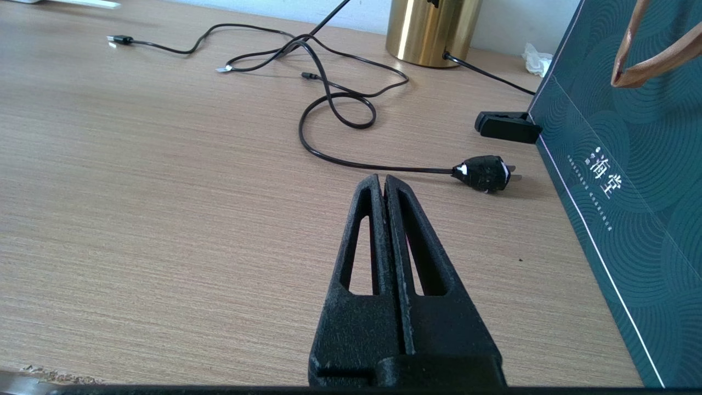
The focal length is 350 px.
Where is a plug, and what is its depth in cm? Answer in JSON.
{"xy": [483, 171], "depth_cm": 30.8}
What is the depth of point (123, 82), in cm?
38.0
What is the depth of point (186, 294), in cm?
20.7
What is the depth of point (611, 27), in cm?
29.2
